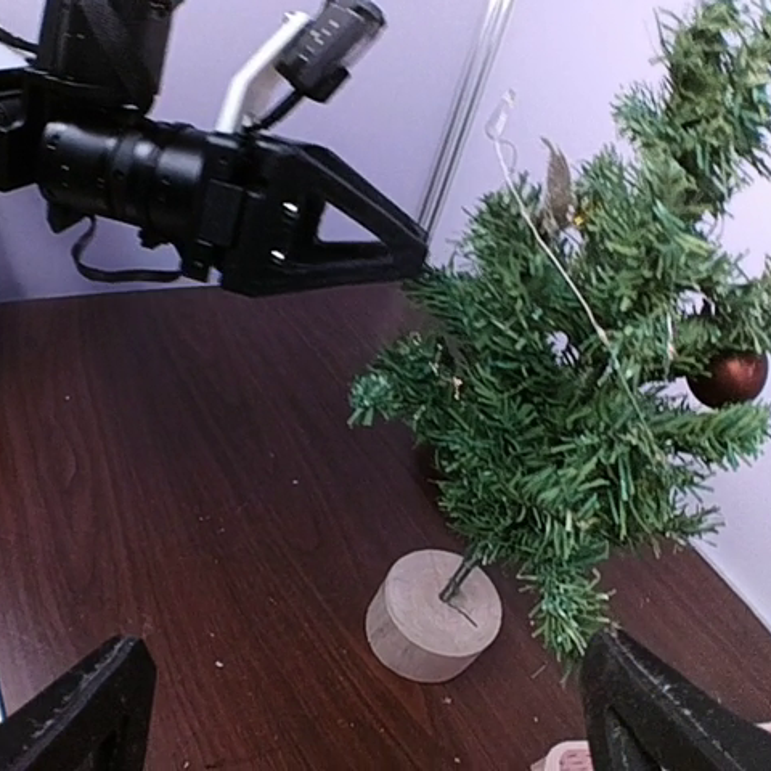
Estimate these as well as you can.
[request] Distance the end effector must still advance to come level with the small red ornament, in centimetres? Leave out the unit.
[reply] 13.3
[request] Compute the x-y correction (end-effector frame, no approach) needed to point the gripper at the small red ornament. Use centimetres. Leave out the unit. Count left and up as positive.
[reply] (-17.3, 0.3)
